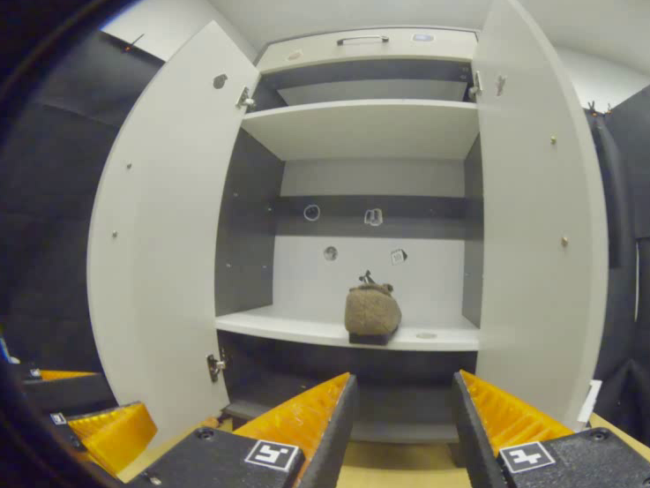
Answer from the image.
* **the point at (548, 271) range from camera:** 0.176 m
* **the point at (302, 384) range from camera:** 0.579 m
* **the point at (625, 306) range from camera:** 0.551 m
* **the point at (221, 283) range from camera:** 0.534 m
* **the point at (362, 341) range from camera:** 0.363 m
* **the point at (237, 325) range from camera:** 0.463 m
